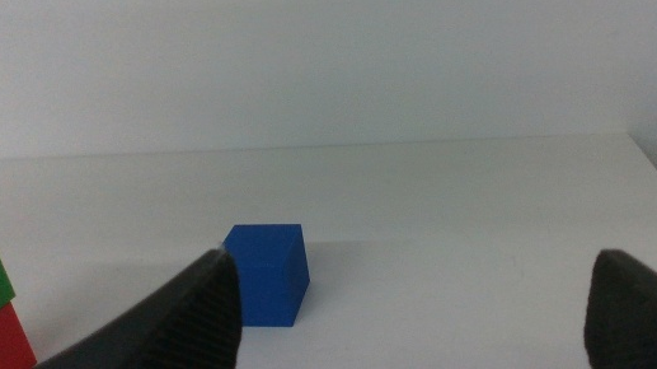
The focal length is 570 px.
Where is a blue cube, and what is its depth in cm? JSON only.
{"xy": [268, 274], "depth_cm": 37.3}
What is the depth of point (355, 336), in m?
0.38
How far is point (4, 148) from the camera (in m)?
0.70
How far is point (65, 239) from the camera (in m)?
0.52
